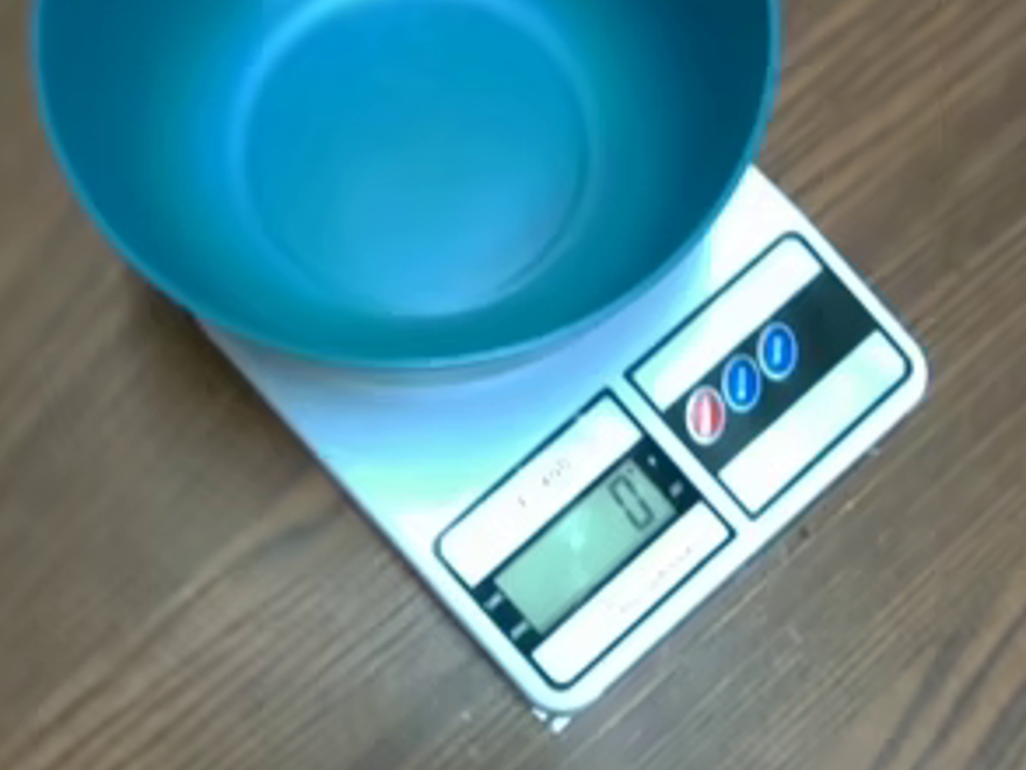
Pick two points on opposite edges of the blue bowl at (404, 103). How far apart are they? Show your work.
Physical span: about 15.7 cm
Opposite edges: (50, 133), (761, 133)
Span in the image = 761 - 50 = 711 px
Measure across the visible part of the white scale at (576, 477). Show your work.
Physical span: about 15.2 cm
Opposite edges: (388, 534), (780, 190)
Span in the image = sqrt((780 - 388)^2 + (534 - 190)^2) = 522 px
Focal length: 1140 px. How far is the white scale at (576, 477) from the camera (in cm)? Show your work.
Depth = focal length * physical span / span in the image = 1140 * 15.2 / 522 = 33.2 cm
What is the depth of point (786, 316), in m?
0.327
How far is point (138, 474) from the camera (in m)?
0.337
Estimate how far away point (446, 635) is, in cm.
33.0
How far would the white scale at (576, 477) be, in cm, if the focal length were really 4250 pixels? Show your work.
Depth = focal length * physical span / span in the image = 4250 * 15.2 / 522 = 123.8 cm
